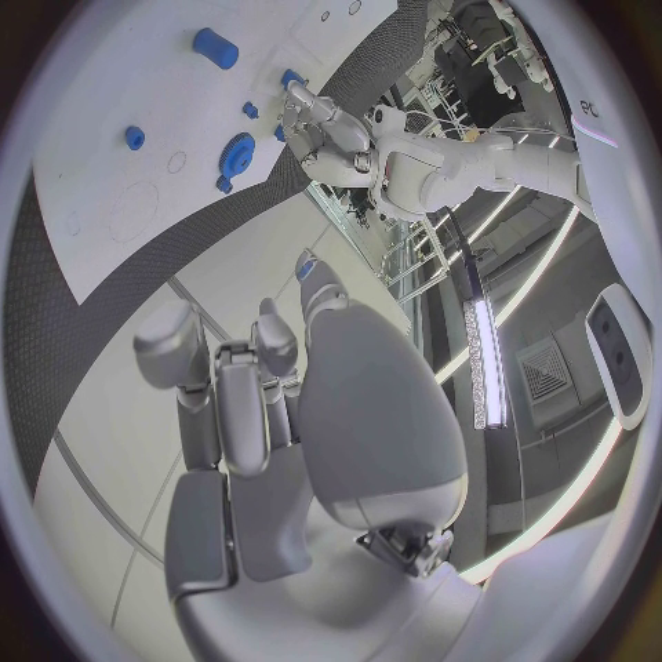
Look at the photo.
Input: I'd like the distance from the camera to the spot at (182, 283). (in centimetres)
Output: 70.2 cm
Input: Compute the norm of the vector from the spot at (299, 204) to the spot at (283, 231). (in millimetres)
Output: 241 mm
